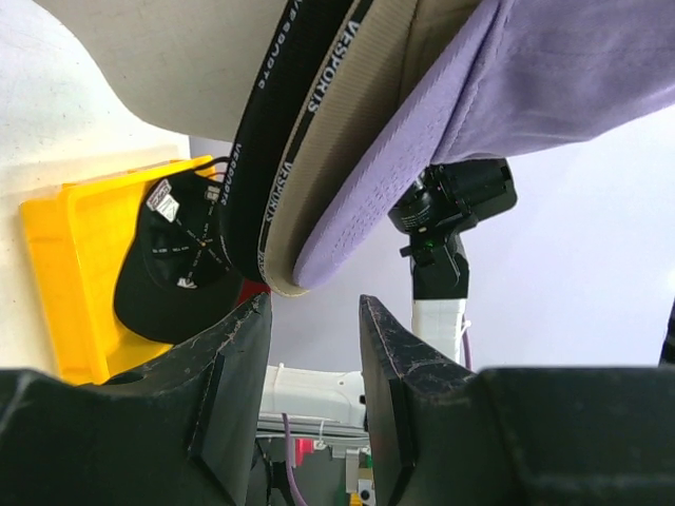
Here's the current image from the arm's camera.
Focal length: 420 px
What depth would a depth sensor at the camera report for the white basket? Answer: No white basket in view
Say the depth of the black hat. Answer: 0.619 meters
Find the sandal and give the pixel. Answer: Not in the image
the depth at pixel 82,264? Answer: 0.402 meters
